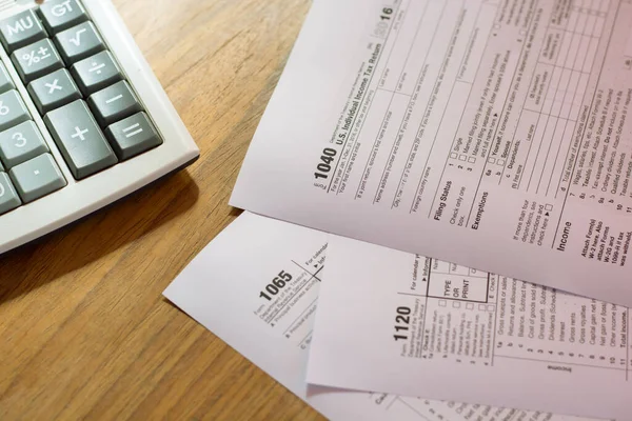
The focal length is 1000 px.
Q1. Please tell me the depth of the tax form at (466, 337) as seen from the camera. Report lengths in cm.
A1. 35.4 centimeters.

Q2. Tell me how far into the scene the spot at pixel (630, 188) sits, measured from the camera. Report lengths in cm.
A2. 37.4 centimeters.

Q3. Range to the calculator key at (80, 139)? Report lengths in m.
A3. 0.361 meters.

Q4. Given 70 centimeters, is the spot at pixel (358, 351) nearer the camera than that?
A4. Yes.

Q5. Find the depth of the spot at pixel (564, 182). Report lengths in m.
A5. 0.375 meters.

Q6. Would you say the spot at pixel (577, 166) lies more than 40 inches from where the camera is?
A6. No.

